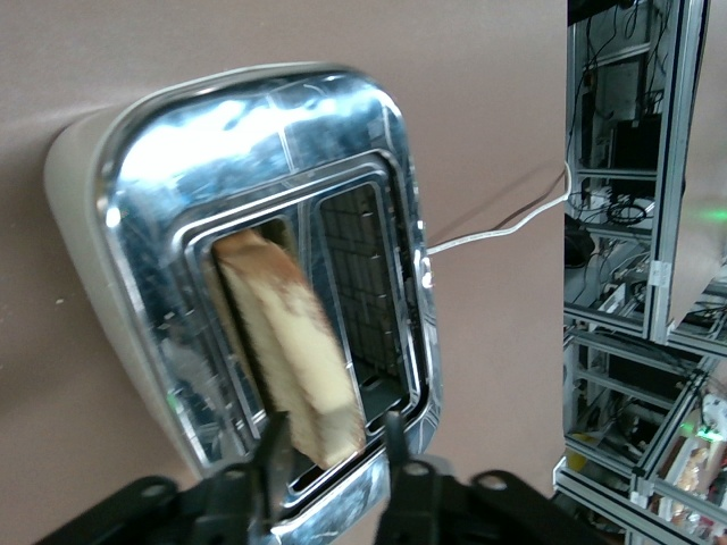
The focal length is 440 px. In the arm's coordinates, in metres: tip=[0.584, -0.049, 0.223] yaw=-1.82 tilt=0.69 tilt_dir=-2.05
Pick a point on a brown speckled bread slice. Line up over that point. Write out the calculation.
Brown speckled bread slice: at (291, 340)
Spot straight below the gripper: (324, 424)
Gap right in the image: about -0.009 m
Gap up in the image: about 0.036 m
Image right, in the arm's axes = (cos(yaw), sin(yaw)) = (cos(-1.82), sin(-1.82)) = (-0.247, -0.969)
Image up, in the arm's axes = (-sin(yaw), cos(yaw)) = (0.969, -0.247)
Move = gap right * image right + gap up * image up = -0.009 * (-0.247, -0.969) + 0.036 * (0.969, -0.247) = (0.037, 0.000) m
New position = tip + move = (0.584, -0.049) + (0.037, 0.000) = (0.621, -0.049) m
Distance to move = sqrt(0.037^2 + 0.000^2) = 0.037 m
Lined up to begin with (within 0.02 m)? 0.037 >= 0.02, so no
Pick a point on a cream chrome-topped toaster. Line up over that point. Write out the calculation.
Cream chrome-topped toaster: at (272, 192)
Spot straight below the gripper: (324, 424)
Gap right in the image: about 0.003 m
Gap up in the image: about 0.087 m
Image right, in the arm's axes = (cos(yaw), sin(yaw)) = (cos(-1.82), sin(-1.82)) = (-0.247, -0.969)
Image up, in the arm's axes = (-sin(yaw), cos(yaw)) = (0.969, -0.247)
Move = gap right * image right + gap up * image up = 0.003 * (-0.247, -0.969) + 0.087 * (0.969, -0.247) = (0.084, -0.024) m
New position = tip + move = (0.584, -0.049) + (0.084, -0.024) = (0.668, -0.073) m
Distance to move = sqrt(0.084^2 + (-0.024)^2) = 0.087 m
Lined up to begin with (within 0.02 m)? 0.087 >= 0.02, so no
